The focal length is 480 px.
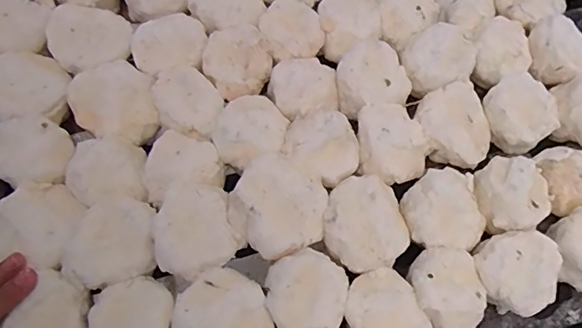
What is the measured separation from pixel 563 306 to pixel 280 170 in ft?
0.99

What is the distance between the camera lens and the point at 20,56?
1.442 ft

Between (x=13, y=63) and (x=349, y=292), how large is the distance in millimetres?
362

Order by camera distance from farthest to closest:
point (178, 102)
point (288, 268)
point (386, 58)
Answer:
point (386, 58) > point (178, 102) > point (288, 268)

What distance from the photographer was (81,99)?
442 mm

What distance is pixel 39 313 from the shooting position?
0.35 meters

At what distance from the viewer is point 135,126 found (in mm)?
447

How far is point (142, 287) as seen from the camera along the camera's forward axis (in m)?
0.38

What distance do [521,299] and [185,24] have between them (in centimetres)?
39.8

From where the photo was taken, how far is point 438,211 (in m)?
0.42

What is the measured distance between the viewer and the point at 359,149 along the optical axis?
0.46 metres

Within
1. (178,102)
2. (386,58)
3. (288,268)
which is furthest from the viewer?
(386,58)

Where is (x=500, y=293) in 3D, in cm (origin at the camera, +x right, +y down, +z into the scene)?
(18.2, 11.2, 41.5)

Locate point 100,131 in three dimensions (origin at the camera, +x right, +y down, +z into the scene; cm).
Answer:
(-17.4, -3.0, 43.6)

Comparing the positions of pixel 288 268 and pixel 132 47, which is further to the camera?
pixel 132 47

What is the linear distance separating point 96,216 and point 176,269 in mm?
79

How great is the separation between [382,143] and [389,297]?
141mm

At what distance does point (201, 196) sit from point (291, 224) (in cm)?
7.9

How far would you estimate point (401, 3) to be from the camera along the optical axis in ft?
1.71

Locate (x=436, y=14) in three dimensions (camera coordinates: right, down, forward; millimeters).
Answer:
(159, -163, 524)

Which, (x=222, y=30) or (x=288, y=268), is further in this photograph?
(x=222, y=30)

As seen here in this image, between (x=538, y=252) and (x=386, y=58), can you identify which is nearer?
(x=538, y=252)

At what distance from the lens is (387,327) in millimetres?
384
